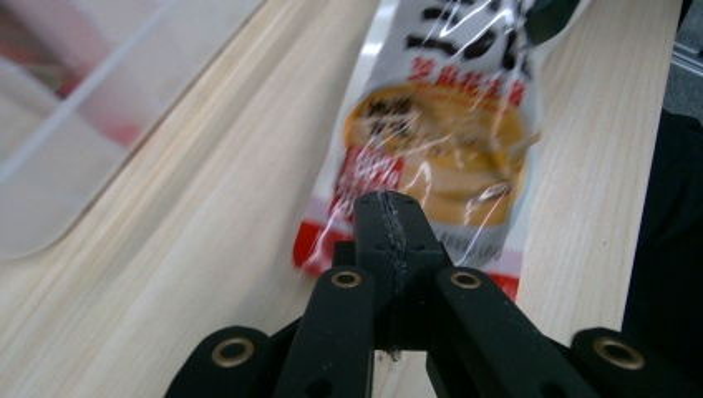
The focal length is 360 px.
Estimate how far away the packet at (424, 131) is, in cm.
13.7
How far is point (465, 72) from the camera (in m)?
0.132
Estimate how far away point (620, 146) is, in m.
0.185
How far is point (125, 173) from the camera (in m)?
0.162
